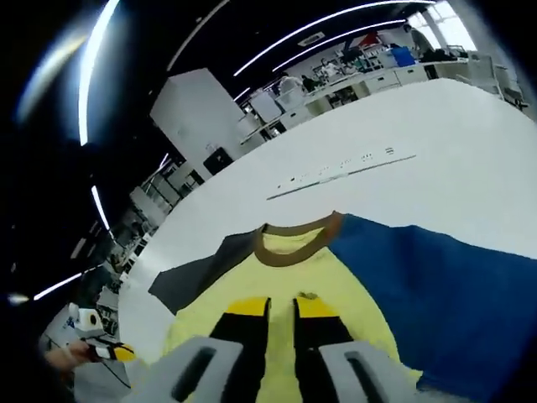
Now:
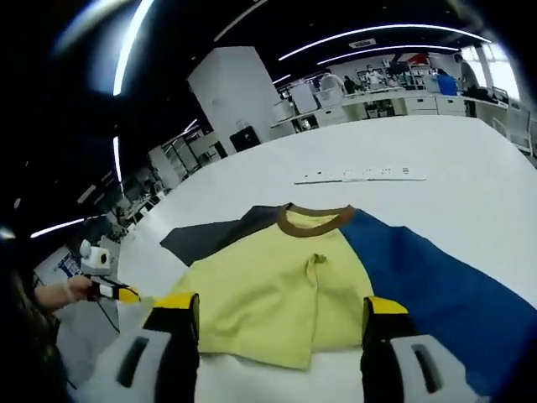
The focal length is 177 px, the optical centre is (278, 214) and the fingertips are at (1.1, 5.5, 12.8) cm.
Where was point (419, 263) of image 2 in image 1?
[438, 269]
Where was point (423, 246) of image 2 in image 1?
[439, 244]
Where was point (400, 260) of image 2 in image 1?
[414, 272]
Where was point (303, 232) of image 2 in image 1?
[285, 259]
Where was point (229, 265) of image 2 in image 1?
[212, 312]
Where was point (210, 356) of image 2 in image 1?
out of view
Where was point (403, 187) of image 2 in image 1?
[390, 171]
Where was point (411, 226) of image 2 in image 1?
[417, 220]
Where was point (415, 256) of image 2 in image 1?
[433, 261]
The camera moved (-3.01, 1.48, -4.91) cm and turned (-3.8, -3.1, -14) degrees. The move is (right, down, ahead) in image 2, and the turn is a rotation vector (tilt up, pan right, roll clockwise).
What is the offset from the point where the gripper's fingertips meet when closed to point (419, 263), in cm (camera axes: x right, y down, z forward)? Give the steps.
Match in image 1: (438, 269)
Lens distortion: too large to triangulate
Depth by eye ≈ 13.5 cm
Right of the camera ≈ 14.6 cm
Down from the camera ≈ 5.1 cm
From the fingertips = (right, down, depth) − fingertips = (14.6, 5.1, 13.5) − (1.1, 5.5, 12.8) = (13.5, -0.4, 0.7) cm
Is that point where the fingertips would close? no
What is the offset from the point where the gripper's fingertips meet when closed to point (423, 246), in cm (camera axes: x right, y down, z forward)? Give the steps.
Match in image 1: (439, 244)
Lens distortion: too large to triangulate
Depth by eye ≈ 14.3 cm
Right of the camera ≈ 15.9 cm
Down from the camera ≈ 3.5 cm
From the fingertips = (right, down, depth) − fingertips = (15.9, 3.5, 14.3) − (1.1, 5.5, 12.8) = (14.8, -2.0, 1.5) cm
Is that point where the fingertips would close? no
